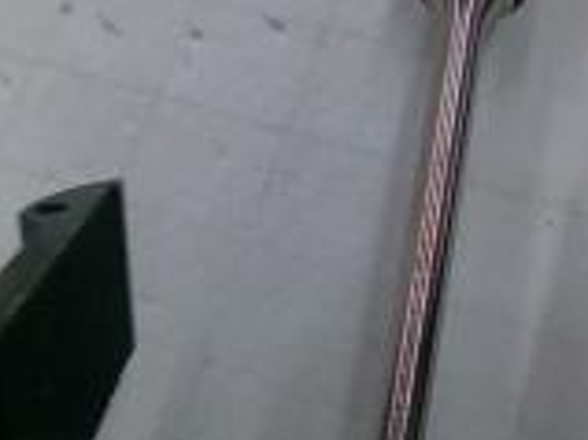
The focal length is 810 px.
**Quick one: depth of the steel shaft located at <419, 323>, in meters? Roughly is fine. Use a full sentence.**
The depth of the steel shaft located at <419, 323> is 0.12 meters.

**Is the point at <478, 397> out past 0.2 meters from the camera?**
No.

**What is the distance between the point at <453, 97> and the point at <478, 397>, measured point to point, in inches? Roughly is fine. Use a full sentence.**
A straight line from the point at <453, 97> to the point at <478, 397> would be 2 inches long.

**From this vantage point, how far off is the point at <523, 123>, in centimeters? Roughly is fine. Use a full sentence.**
The distance between the lens and the point at <523, 123> is 13 centimeters.

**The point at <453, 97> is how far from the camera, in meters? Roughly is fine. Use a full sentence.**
The camera is separated from the point at <453, 97> by 0.12 meters.

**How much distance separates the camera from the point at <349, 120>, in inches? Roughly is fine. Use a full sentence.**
The point at <349, 120> lies at roughly 5 inches from the camera.

